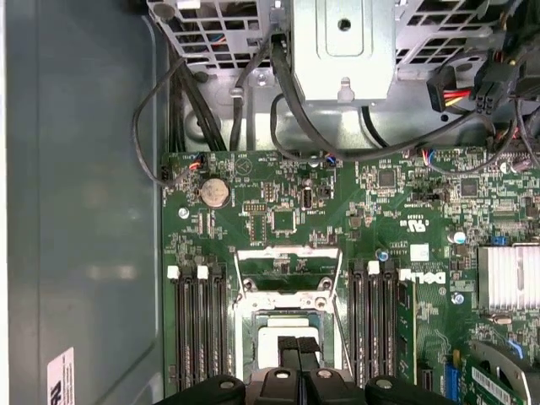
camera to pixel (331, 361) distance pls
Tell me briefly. Its depth is about 24 cm.
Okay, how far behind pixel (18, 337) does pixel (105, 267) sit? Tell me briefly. Pixel (105, 267) sits 6 cm further back.
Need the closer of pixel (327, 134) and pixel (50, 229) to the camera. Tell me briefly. Pixel (50, 229).
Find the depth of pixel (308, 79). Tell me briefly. Its depth is about 16 cm.
